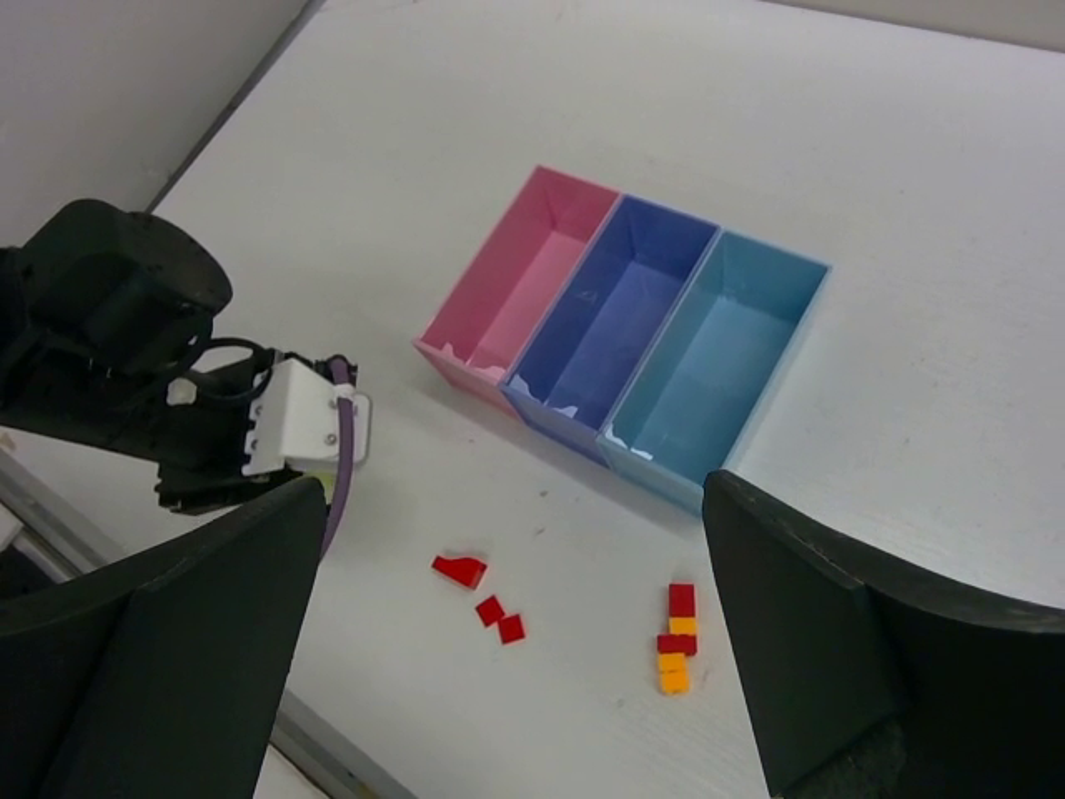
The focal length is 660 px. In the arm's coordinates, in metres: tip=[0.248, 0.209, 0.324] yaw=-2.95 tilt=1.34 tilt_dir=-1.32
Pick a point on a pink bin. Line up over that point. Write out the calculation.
Pink bin: pixel (490, 317)
Where the gripper would land: (642, 640)
Error right in the picture ~ -0.099 m
Error up in the picture ~ 0.242 m
Picture right, in the arm's axes = (cos(yaw), sin(yaw)) = (cos(-2.95), sin(-2.95)) = (-0.982, -0.190)
Picture up, in the arm's axes = (-sin(yaw), cos(yaw)) = (0.190, -0.982)
Move = error right * picture right + error up * picture up = -0.099 * (-0.982, -0.190) + 0.242 * (0.190, -0.982) = (0.143, -0.219) m
Goal = tip + move = (0.248, 0.209) + (0.143, -0.219) = (0.391, -0.010) m
Distance to move = sqrt(0.143**2 + (-0.219)**2) = 0.262 m
Lined up to begin with (within 0.02 m)? 0.262 >= 0.02, so no
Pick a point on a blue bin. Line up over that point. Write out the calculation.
Blue bin: pixel (678, 420)
Where the gripper would land: (642, 640)
Error right in the picture ~ 0.037 m
Error up in the picture ~ 0.143 m
Picture right, in the arm's axes = (cos(yaw), sin(yaw)) = (cos(-2.95), sin(-2.95)) = (-0.982, -0.190)
Picture up, in the arm's axes = (-sin(yaw), cos(yaw)) = (0.190, -0.982)
Move = error right * picture right + error up * picture up = 0.037 * (-0.982, -0.190) + 0.143 * (0.190, -0.982) = (-0.009, -0.147) m
Goal = tip + move = (0.248, 0.209) + (-0.009, -0.147) = (0.239, 0.062) m
Distance to move = sqrt((-0.009)**2 + (-0.147)**2) = 0.147 m
Lined up to begin with (within 0.02 m)? 0.147 >= 0.02, so no
